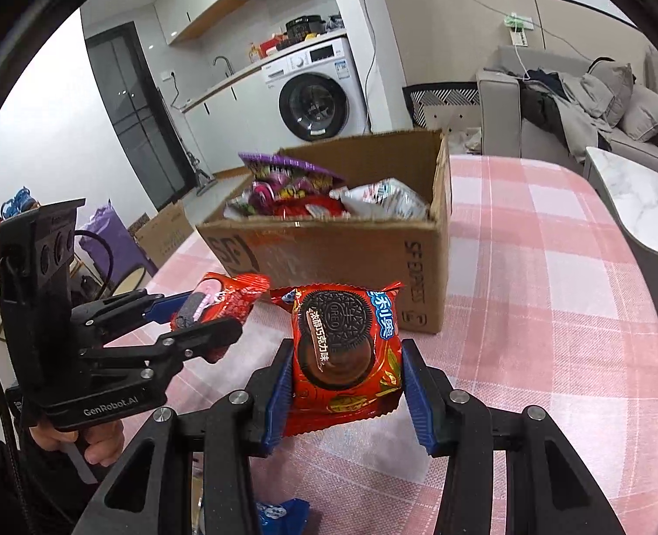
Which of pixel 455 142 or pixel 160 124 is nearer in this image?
pixel 455 142

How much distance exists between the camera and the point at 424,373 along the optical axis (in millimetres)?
84

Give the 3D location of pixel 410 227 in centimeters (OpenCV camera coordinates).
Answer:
(3.8, -1.9, 12.3)

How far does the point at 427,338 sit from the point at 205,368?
0.204 metres

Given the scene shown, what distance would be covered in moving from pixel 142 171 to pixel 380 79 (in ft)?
6.707

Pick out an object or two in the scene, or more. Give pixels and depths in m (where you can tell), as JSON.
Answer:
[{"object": "blue packet", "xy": [279, 516]}, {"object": "red chocolate Oreo packet", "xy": [346, 345], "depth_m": 0.097}, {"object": "open box", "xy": [335, 258], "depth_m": 0.165}]

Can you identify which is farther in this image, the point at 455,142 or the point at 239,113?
the point at 239,113

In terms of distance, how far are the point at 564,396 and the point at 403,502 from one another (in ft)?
0.405

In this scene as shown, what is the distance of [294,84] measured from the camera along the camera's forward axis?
1.351 m

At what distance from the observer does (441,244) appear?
4.90 inches

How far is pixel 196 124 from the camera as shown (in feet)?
6.613

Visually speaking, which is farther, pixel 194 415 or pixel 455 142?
pixel 455 142

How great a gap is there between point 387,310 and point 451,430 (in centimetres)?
5.8

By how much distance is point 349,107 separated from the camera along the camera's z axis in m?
1.367

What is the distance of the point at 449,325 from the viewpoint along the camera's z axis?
0.595 feet

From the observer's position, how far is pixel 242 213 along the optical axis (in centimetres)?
20.8

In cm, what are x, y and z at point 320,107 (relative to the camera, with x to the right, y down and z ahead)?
(-7.3, -104.0, 152.9)

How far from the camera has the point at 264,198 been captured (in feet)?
0.659
